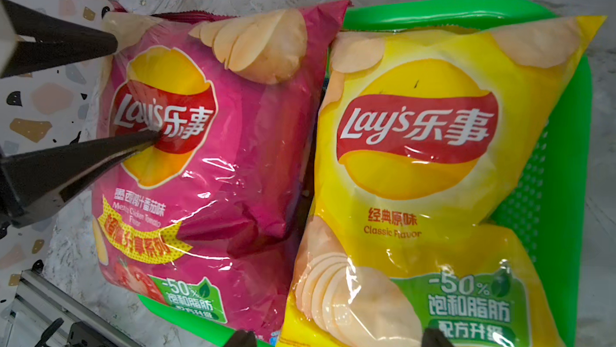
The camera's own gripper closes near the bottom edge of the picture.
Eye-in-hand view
The planar move that aligns the end effector with the yellow bag at (438, 103) is 0.049 meters right and 0.053 meters up.
